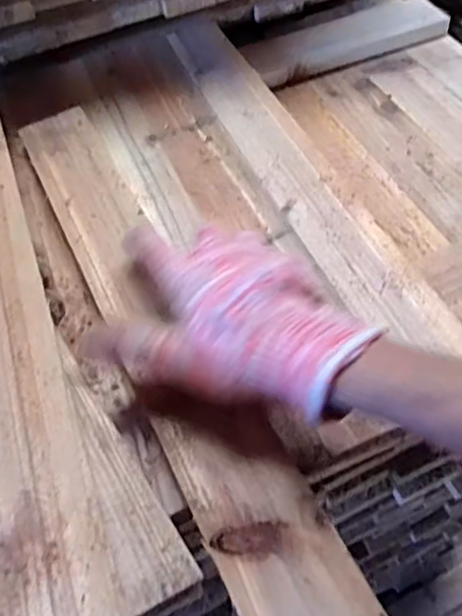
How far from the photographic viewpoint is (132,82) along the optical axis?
56.3 cm

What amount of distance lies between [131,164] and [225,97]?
0.399ft

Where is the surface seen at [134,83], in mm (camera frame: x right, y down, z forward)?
(-100, -235, 562)

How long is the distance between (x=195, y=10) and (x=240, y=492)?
541 mm

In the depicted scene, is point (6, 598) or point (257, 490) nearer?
point (6, 598)

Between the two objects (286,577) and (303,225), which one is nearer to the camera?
(286,577)

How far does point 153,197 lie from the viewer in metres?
0.472

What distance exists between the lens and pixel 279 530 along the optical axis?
0.309 meters

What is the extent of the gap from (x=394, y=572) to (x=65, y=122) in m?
1.191

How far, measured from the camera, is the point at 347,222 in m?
0.438

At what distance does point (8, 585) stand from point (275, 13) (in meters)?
0.656

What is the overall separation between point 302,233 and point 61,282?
7.48 inches

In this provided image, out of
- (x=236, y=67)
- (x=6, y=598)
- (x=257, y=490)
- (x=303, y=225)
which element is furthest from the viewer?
(x=236, y=67)

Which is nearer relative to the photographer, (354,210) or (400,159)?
(354,210)

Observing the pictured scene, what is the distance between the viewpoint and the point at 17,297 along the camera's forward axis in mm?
337

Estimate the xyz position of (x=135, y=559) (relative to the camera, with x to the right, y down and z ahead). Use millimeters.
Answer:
(-44, 113, 276)

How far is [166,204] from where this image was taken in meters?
0.467

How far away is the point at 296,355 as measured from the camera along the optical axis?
28.2 cm

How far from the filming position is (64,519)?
25.0 centimetres

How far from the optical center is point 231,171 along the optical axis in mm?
481

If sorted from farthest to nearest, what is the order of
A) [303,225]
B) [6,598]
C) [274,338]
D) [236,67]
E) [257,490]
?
[236,67]
[303,225]
[257,490]
[274,338]
[6,598]

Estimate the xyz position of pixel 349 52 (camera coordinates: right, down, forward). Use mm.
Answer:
(136, -296, 613)

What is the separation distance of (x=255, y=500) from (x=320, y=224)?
0.708 ft
